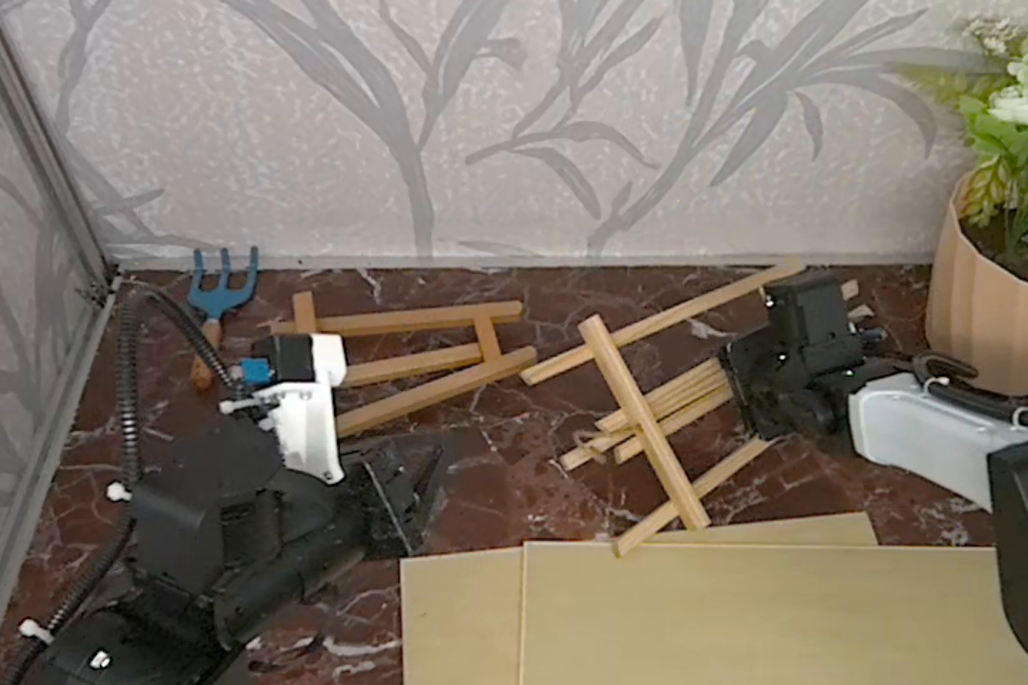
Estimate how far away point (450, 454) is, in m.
0.688
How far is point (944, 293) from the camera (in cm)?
105.5
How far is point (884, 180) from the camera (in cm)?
120.3
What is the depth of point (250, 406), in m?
0.604
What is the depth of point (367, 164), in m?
1.160
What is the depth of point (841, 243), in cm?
125.8
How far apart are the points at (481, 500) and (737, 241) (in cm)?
46.4
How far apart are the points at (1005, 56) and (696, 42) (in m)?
0.291
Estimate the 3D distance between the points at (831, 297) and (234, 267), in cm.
71.3
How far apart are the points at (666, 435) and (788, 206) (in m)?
0.379
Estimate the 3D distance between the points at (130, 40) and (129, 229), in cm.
26.2
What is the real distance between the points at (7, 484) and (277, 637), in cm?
37.4
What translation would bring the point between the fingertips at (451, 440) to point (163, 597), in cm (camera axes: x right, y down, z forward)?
-12.9, 6.6, -17.0
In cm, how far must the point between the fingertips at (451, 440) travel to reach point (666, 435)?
33.6
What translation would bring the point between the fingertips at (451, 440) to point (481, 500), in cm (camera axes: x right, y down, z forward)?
-0.3, 8.6, 33.5
